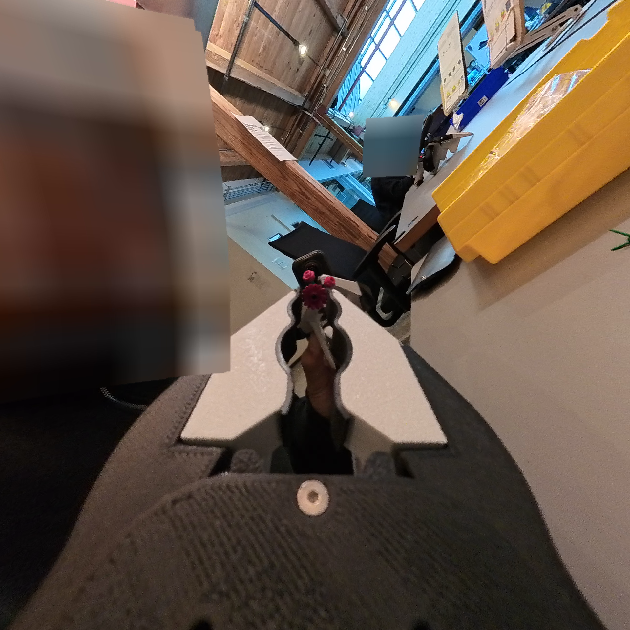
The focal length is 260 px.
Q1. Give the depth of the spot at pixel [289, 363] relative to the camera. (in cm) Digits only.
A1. 401.0

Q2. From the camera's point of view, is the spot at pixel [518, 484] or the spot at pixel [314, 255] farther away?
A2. spot at pixel [314, 255]

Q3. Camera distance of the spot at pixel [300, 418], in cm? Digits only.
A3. 31.2

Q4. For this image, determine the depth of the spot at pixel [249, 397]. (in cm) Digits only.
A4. 7.4

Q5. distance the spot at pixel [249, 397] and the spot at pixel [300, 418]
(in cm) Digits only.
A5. 25.8

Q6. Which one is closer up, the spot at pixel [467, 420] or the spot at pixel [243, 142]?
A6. spot at pixel [467, 420]

